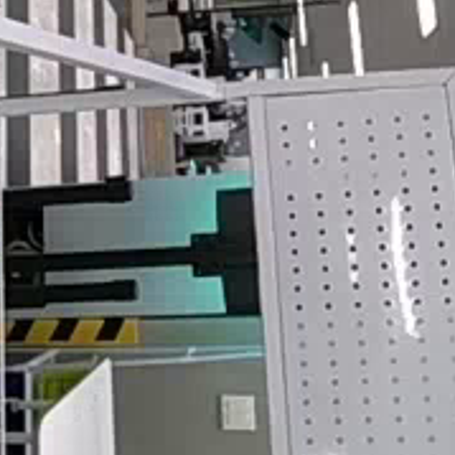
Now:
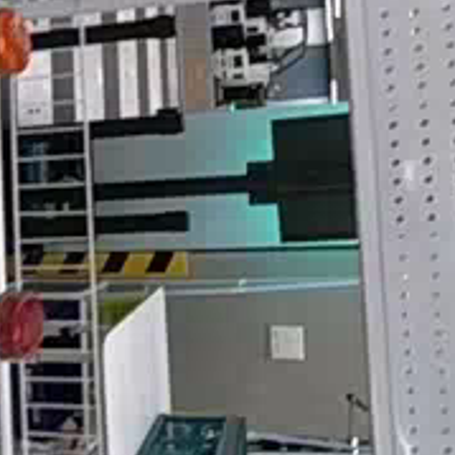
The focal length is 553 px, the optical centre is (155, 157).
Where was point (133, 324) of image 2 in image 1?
[77, 398]
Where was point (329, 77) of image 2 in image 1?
hidden
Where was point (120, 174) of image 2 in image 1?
[69, 243]
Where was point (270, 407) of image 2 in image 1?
out of view
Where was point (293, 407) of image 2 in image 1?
out of view
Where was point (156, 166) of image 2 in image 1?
[107, 230]
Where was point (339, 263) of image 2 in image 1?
hidden
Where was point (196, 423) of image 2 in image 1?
out of view
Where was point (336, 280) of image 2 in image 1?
hidden
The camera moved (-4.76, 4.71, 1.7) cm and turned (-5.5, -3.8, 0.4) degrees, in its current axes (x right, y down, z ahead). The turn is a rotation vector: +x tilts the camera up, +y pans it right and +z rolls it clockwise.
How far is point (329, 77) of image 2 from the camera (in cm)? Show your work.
Same point in image 1: hidden, so can't triangulate
Estimated depth ≈ 834.9 cm
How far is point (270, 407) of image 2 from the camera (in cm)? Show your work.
Same point in image 1: out of view, so can't triangulate
Estimated depth ≈ 205.9 cm
